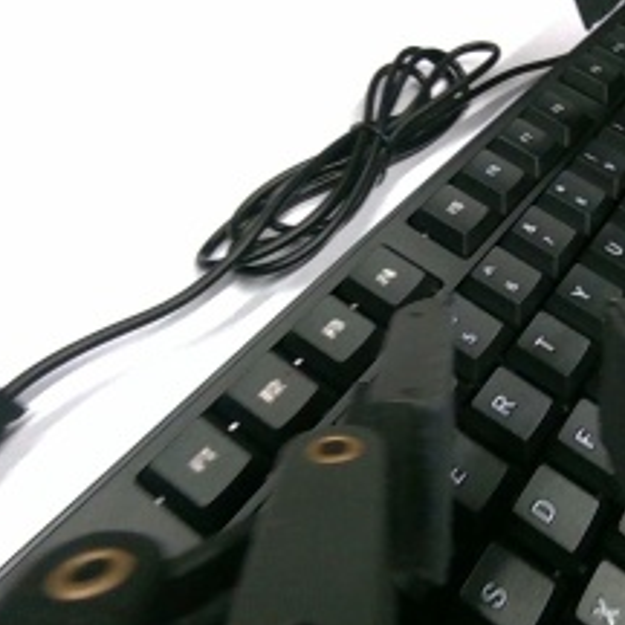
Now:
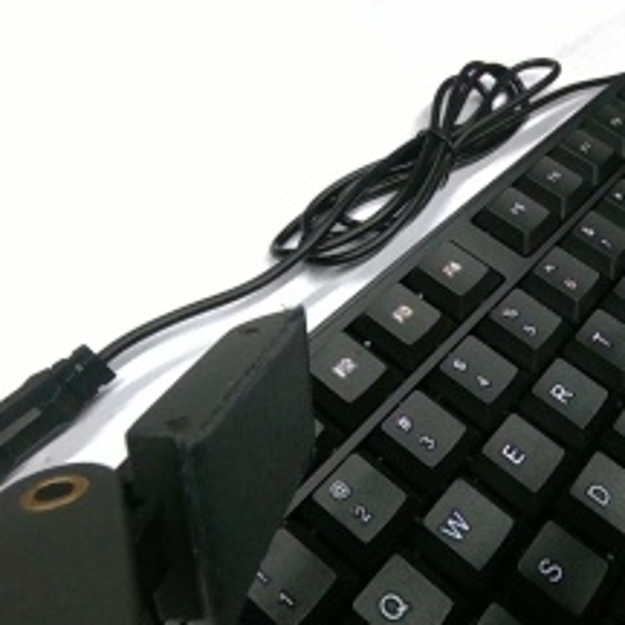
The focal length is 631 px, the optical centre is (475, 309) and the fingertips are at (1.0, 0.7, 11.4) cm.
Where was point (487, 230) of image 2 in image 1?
[424, 231]
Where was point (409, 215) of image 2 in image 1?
[343, 217]
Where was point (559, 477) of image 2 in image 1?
[502, 494]
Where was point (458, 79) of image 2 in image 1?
[393, 67]
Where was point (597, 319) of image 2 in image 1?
[540, 322]
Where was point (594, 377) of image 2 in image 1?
[538, 385]
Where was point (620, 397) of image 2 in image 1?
[565, 404]
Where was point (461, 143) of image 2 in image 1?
[397, 135]
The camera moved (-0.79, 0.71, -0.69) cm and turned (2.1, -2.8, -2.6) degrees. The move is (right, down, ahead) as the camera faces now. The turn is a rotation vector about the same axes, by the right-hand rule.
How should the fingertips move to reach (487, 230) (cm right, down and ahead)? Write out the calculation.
In image 1: (424, 231)
Lens distortion: small
With the camera's turn undone = (424, 231) rotated by (-2.1, 2.8, 2.6) degrees = (458, 253)
Shift in x = 458 - 487 = -29 px
Pixels from centre = 458 - 475 = -17 px
Depth = (focal length * move right - pixels from centre * move ahead) / shift = (631 * (-0.79) - (-17) * (-0.69)) / (-29) = (-498.49 - 11.73) / (-29) = -510.22 / (-29) = 17.6 cm
Right of the camera = (x - centre x) * depth / focal length = (487 - 475) * 17.6 / 631 = 0.3 cm
Down from the camera = (y - centre y) * depth / focal length = (230 - 309) * 17.6 / 631 = -2.2 cm
From the fingertips = (right, down, depth) - fingertips = (0.3, -2.2, 17.6) - (1.0, 0.7, 11.4) = (-0.7, -2.9, 6.2) cm
Between the fingers? no
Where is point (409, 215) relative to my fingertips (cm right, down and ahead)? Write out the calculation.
In image 1: (343, 217)
Lens distortion: small
With the camera's turn undone = (343, 217) rotated by (-2.1, 2.8, 2.6) degrees = (379, 236)
Shift in x = 379 - 409 = -30 px
Pixels from centre = 379 - 475 = -96 px
Depth = (focal length * move right - pixels from centre * move ahead) / shift = (631 * (-0.79) - (-96) * (-0.69)) / (-30) = (-498.49 - 66.24) / (-30) = -564.73 / (-30) = 18.8 cm
Right of the camera = (x - centre x) * depth / focal length = (409 - 475) * 18.8 / 631 = -2.0 cm
Down from the camera = (y - centre y) * depth / focal length = (215 - 309) * 18.8 / 631 = -2.8 cm
From the fingertips = (right, down, depth) - fingertips = (-2.0, -2.8, 18.8) - (1.0, 0.7, 11.4) = (-3.0, -3.5, 7.4) cm
Between the fingers? no
